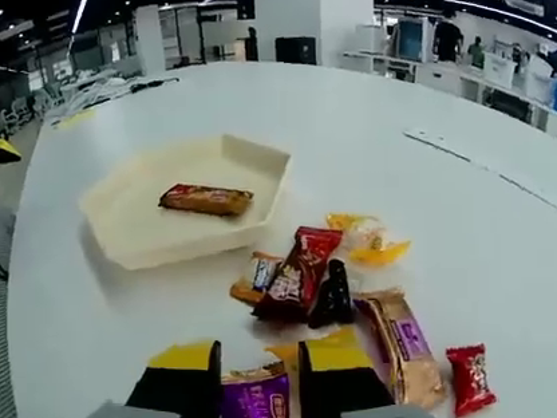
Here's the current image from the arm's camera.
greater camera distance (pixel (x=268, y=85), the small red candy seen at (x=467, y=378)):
pixel (x=268, y=85)
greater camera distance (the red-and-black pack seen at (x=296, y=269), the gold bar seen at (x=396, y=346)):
the red-and-black pack
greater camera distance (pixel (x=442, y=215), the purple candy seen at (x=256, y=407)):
pixel (x=442, y=215)
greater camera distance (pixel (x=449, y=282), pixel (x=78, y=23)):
pixel (x=78, y=23)
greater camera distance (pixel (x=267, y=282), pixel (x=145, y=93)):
pixel (x=145, y=93)
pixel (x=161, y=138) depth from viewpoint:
45.4 cm
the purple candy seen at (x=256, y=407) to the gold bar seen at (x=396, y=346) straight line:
7.9 cm
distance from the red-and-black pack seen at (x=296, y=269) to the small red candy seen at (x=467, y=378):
13.2 cm
